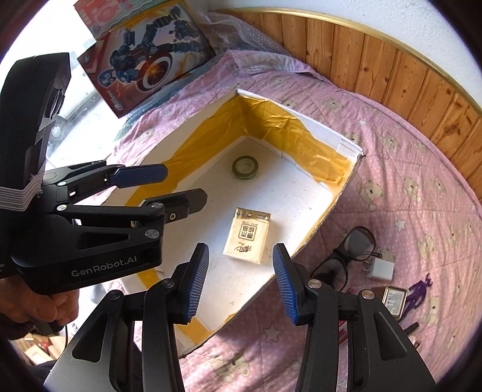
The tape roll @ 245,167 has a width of 0.048 metres.
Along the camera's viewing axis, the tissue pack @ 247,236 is 0.260 metres out.
